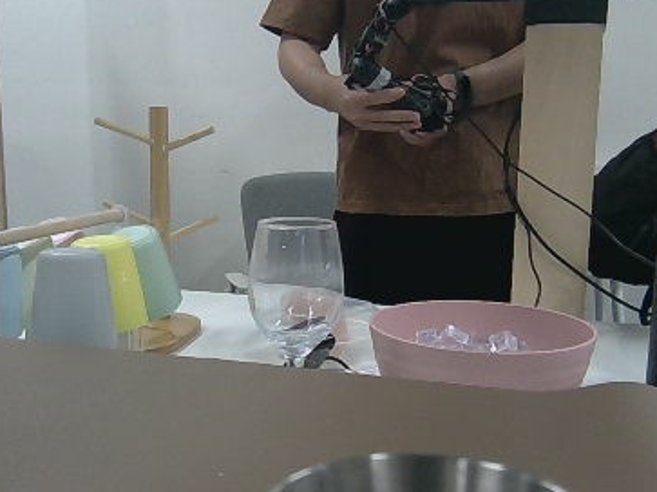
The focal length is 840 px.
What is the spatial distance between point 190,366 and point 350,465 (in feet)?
1.520

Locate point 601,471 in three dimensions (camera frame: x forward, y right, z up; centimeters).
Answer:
(41.7, 13.5, -11.2)

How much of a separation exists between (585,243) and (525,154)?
138 mm

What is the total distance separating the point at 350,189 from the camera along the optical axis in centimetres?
154.4

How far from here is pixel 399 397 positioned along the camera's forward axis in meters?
0.525

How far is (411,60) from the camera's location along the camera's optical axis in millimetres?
1439

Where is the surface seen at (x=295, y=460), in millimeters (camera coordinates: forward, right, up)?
(422, -17, -109)

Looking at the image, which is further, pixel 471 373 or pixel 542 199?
pixel 542 199

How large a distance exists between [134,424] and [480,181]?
108.4 centimetres

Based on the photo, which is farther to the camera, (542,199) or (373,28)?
(373,28)

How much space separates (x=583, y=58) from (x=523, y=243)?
24.4 centimetres

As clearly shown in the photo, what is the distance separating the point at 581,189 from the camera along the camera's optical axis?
1.103 meters

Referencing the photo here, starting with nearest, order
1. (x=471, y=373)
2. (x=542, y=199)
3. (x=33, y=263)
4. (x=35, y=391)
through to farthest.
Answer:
(x=35, y=391), (x=471, y=373), (x=33, y=263), (x=542, y=199)

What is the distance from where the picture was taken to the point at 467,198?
4.817 feet

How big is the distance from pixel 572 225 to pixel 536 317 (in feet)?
1.070

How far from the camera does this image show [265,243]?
2.108 ft

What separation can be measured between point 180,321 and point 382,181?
0.529 m

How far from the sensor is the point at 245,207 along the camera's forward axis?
2269 mm

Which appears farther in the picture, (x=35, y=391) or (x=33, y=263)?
(x=33, y=263)

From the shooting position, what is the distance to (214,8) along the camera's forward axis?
8.588ft

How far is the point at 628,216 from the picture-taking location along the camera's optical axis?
4.272 feet

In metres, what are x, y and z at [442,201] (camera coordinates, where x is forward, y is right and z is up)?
(1.475, 0.198, 0.077)

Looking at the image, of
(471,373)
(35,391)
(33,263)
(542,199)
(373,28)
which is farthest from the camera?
(373,28)
